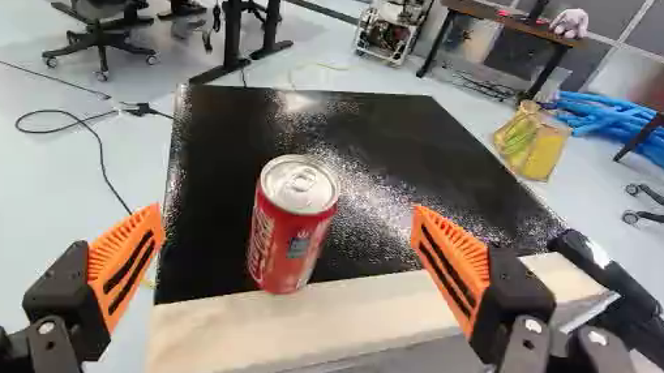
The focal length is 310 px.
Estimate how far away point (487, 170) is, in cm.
44.5
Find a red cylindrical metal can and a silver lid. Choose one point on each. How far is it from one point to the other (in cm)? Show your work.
Red cylindrical metal can: at (283, 244), depth: about 21.4 cm
Silver lid: at (299, 183), depth: about 21.3 cm
Offset across the image: about 4.4 cm
Depth offset = 21.4 - 21.3 = 0.1 cm
Straight-line distance = sqrt(offset across the image^2 + depth offset^2) = sqrt(4.4^2 + 0.1^2) = 4.4 cm
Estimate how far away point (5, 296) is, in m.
0.894
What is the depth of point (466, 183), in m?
0.414
